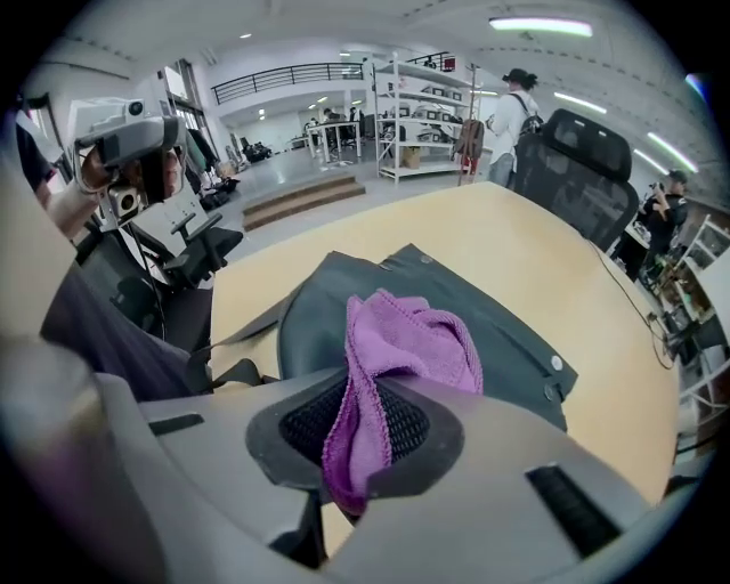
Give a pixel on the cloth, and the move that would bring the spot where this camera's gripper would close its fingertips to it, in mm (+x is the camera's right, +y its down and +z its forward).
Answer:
[399,354], offset (30, -12, -6)

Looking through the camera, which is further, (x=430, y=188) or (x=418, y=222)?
(x=430, y=188)

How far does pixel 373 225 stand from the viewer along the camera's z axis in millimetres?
363

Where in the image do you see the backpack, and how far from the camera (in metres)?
[480,319], 0.192 metres

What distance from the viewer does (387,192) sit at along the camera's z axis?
246.5 cm

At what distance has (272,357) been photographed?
0.639 feet

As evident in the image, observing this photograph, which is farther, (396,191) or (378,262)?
(396,191)

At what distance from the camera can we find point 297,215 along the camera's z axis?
2.20 meters

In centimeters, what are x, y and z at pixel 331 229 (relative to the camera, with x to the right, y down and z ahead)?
(-6.6, -12.6, 36.2)

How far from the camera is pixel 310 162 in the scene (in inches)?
132.81

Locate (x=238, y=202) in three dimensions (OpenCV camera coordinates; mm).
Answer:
(-2184, -1517, 2504)

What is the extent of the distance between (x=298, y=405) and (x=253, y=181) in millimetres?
4429

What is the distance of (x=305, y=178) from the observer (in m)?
2.72

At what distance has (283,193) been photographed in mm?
2270

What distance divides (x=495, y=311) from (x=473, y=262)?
0.350 feet

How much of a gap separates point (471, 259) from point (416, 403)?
29.1 cm

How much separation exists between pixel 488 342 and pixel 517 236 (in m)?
0.32

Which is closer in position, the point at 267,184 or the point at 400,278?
the point at 400,278

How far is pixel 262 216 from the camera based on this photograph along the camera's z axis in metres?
2.09
